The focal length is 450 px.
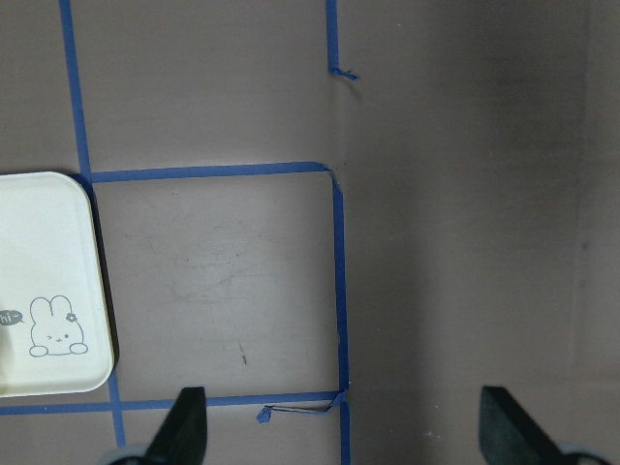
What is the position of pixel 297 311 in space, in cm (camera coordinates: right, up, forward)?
(-1.6, -8.1, 45.4)

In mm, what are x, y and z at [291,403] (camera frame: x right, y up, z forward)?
(-24, -181, 472)

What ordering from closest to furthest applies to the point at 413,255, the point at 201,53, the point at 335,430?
1. the point at 201,53
2. the point at 413,255
3. the point at 335,430

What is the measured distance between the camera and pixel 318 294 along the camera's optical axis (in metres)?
0.451

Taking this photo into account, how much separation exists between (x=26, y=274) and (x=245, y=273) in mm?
216

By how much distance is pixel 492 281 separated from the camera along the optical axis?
0.453 m

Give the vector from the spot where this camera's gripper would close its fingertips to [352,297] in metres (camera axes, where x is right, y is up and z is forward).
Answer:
(0.027, -0.008, 0.292)

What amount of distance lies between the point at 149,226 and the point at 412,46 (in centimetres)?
30.0

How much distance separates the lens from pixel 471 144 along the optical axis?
0.428m

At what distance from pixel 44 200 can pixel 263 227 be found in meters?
0.211

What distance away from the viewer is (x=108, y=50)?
0.406m

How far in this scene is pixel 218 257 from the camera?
1.452 feet

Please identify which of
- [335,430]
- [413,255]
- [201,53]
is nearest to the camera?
[201,53]

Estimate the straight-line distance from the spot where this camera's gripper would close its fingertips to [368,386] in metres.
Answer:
0.330

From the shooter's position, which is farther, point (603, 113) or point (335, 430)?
point (335, 430)

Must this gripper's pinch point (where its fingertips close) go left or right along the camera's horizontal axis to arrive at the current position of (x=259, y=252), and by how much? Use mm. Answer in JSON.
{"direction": "left", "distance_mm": 66}

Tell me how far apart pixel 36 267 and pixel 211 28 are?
0.287 metres

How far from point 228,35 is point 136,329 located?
0.300 meters

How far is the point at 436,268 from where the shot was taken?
0.449 metres

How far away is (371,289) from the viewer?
0.452 meters

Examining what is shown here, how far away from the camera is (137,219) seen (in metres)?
0.434

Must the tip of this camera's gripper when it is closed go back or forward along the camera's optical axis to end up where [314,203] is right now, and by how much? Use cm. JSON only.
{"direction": "forward", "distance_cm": 27.4}

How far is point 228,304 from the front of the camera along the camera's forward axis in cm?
45.1

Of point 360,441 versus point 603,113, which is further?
point 360,441

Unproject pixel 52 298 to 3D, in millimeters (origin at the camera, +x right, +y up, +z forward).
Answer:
(-261, -67, 446)

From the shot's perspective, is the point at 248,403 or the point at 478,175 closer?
the point at 478,175

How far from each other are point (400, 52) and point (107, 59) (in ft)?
0.880
